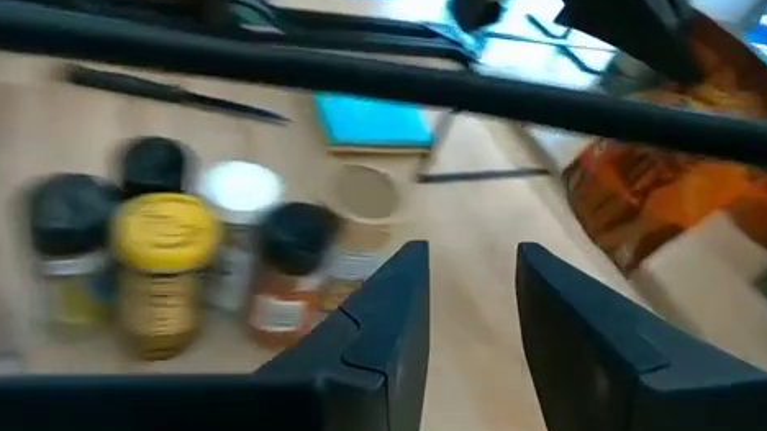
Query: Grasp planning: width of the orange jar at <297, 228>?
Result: 1.6 inches or so.
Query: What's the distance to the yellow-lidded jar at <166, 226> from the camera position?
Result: 11.3 inches.
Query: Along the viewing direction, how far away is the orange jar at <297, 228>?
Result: The depth is 12.6 inches.
